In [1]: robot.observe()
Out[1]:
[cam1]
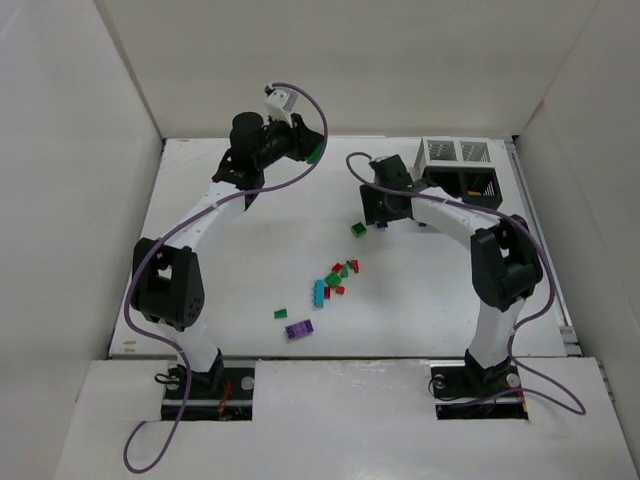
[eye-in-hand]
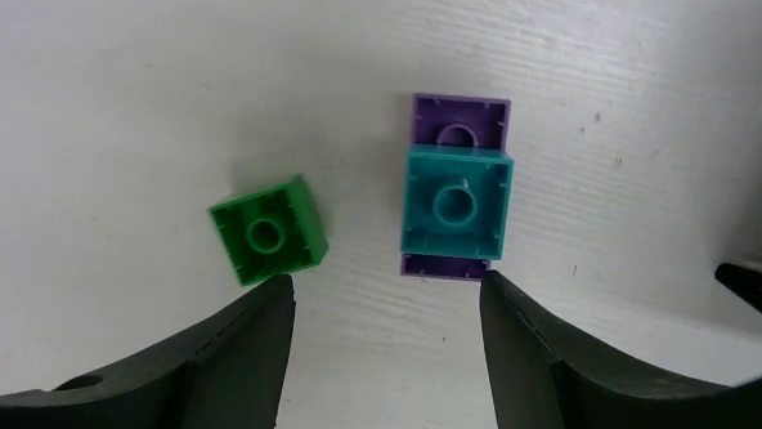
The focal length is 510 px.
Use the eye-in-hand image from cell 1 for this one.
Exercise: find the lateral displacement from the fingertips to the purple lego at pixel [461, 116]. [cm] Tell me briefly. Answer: Maybe 2.4 cm to the right.
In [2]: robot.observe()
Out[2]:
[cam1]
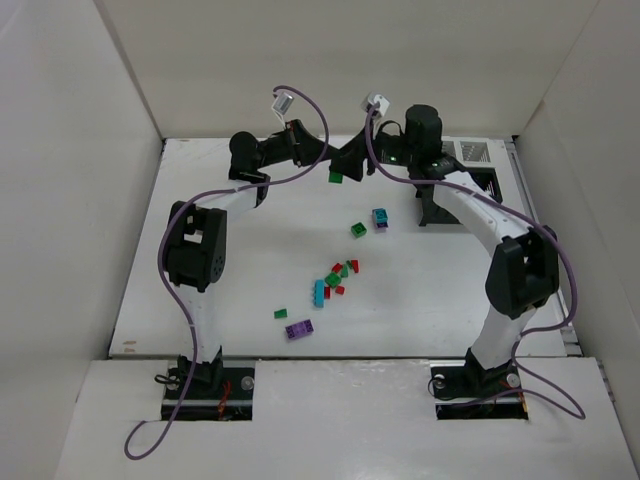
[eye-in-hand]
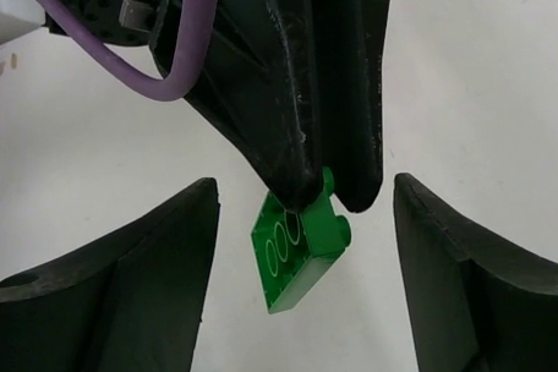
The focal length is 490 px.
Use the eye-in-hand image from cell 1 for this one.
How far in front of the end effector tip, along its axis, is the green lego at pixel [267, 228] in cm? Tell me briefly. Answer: Approx. 3.7 cm.
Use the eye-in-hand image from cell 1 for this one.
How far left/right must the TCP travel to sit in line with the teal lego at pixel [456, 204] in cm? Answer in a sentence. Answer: It comes to 2.1 cm to the right.
